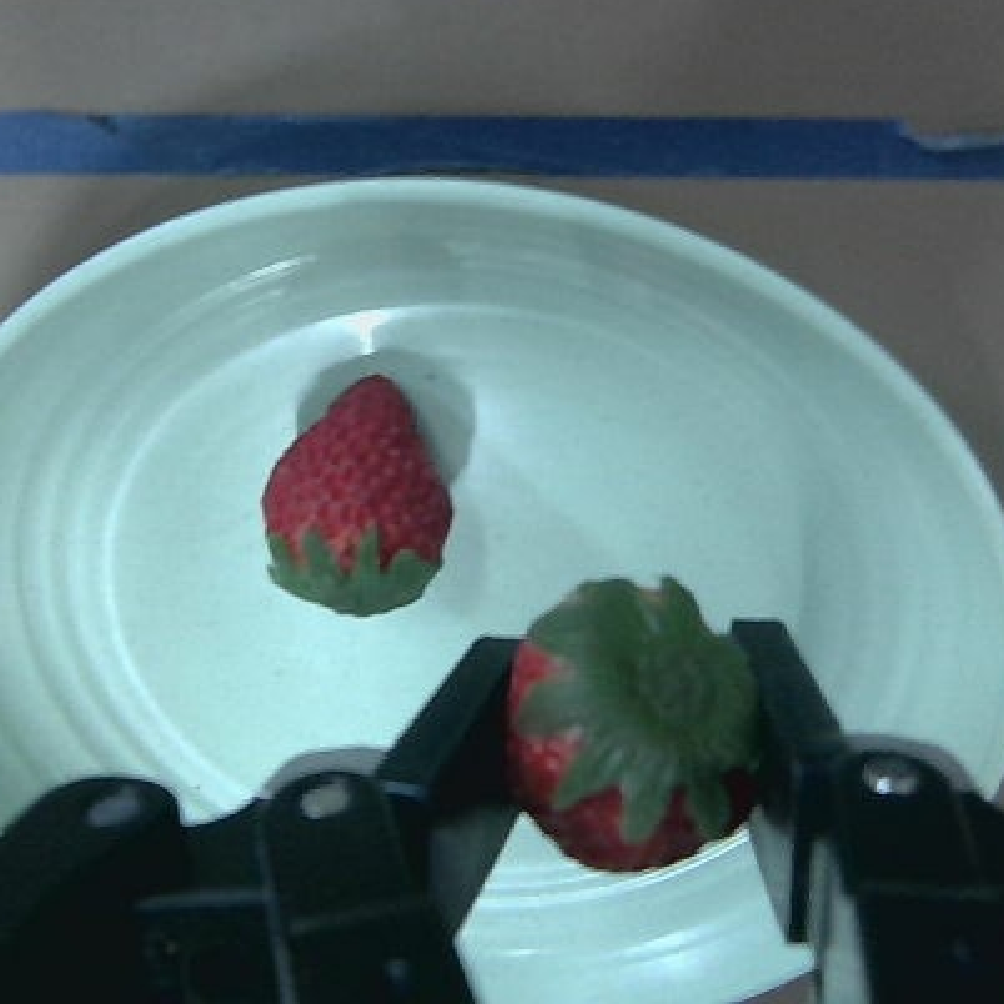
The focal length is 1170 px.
Prompt: Does the strawberry at [355, 493] measure wider than 10 millimetres across?
Response: yep

Prompt: How far back from the lens is the strawberry at [355, 493]? Tell me briefly.
Response: Estimated at 180 millimetres.

